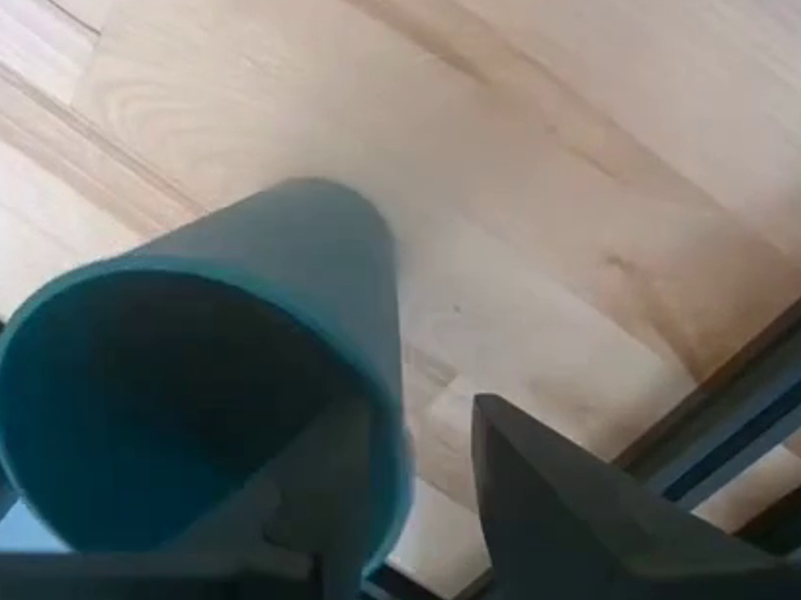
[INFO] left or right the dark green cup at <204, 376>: left
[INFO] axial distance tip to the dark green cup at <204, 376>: 0.046m
